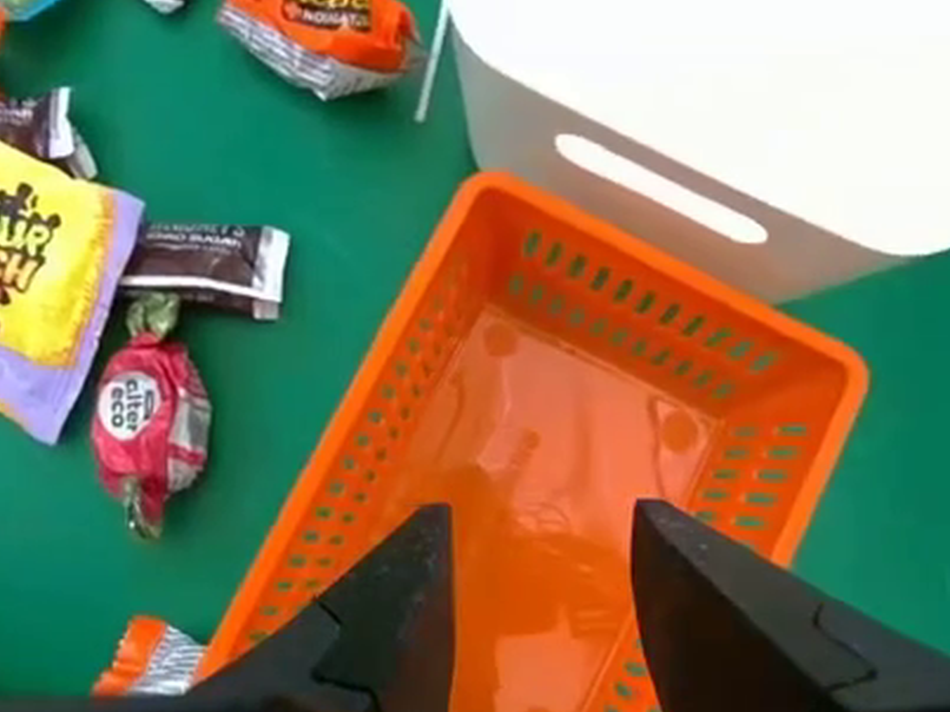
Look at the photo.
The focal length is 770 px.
Estimate the actual length of the dark bar. No need to be exact. Estimated 4 centimetres.
Please determine how far apart the red wrapped sweet near (154,423) and the orange basket near (609,399) are. No need to be exact. 14 centimetres
How far back from the lens is the orange basket? No need to be exact. 24 centimetres from the camera.
